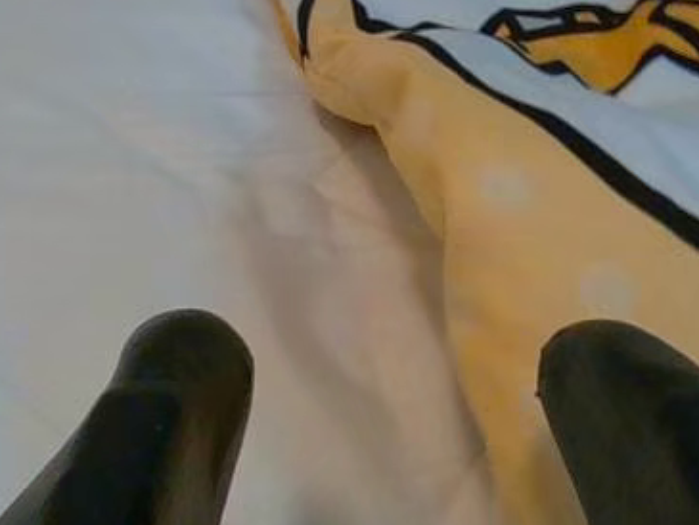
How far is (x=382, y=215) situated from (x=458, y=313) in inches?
3.12

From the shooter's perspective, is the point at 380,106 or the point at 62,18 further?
the point at 62,18

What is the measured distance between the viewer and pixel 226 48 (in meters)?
0.29

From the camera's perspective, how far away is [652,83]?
0.775ft

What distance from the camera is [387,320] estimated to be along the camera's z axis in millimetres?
210

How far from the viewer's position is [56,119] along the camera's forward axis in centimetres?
26.5

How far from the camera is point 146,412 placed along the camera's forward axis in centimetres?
7.5

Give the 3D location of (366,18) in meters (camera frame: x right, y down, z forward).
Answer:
(0.006, -0.085, 0.275)

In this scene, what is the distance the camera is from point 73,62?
28.5 centimetres

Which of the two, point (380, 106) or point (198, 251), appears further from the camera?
point (198, 251)

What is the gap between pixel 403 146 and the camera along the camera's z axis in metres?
0.18

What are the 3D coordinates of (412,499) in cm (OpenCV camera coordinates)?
(1.5, 5.6, 18.1)

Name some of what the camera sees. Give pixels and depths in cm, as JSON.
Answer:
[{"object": "blanket", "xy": [642, 119], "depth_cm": 17.2}]

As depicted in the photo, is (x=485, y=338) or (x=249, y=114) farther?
(x=249, y=114)

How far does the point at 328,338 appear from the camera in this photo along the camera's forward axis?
0.21 metres

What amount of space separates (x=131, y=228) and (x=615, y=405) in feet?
0.58

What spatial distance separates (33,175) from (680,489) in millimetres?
226

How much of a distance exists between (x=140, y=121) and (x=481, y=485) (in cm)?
16.6
